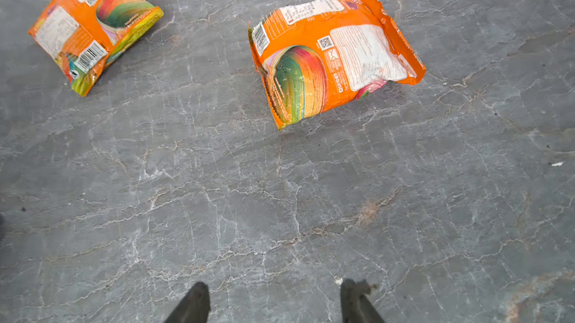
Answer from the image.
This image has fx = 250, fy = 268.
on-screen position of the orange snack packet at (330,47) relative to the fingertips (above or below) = above
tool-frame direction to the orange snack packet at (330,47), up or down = up
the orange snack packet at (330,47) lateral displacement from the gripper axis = 5.3 centimeters right
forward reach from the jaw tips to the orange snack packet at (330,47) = 17.1 centimeters
